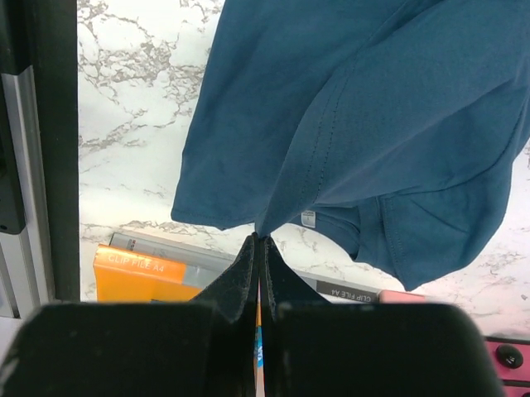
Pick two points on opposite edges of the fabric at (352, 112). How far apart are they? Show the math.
True span ≈ 23.2 cm
Opposite edges: (205, 73), (515, 157)
Apparent span = √((515 − 205)² + (157 − 73)²) = 321 px
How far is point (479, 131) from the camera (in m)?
0.23
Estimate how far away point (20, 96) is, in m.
0.23
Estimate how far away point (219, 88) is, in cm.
22.2
